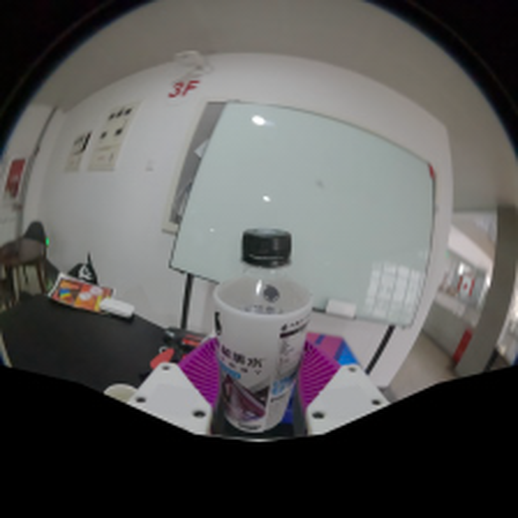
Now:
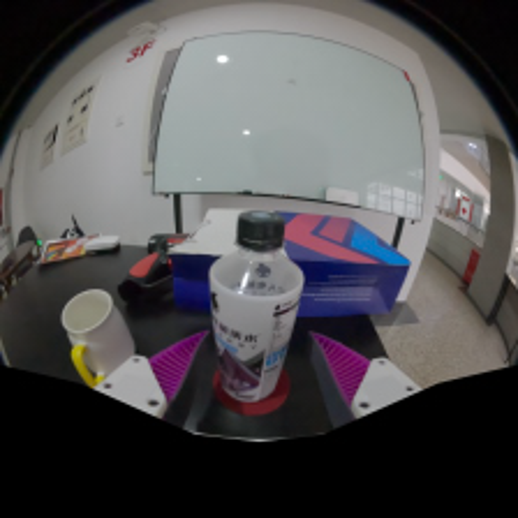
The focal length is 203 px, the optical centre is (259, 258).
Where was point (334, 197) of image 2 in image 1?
[333, 309]
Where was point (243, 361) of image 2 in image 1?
moved
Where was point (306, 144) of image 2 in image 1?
[319, 254]
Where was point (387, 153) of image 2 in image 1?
[392, 265]
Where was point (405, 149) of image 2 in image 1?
[411, 259]
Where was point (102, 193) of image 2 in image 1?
[119, 231]
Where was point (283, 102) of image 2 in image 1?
[306, 207]
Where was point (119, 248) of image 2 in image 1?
[132, 319]
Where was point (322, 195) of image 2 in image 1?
[323, 305]
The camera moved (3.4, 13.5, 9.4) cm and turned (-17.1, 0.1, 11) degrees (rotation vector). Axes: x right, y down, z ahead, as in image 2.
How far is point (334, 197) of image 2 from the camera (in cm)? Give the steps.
Same point in image 1: (333, 309)
Lens distortion: too large to triangulate
Depth by eye ~ 68.4 cm
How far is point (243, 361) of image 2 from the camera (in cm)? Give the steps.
Same point in image 1: it moved, so can't triangulate
Depth by eye ~ 14.3 cm
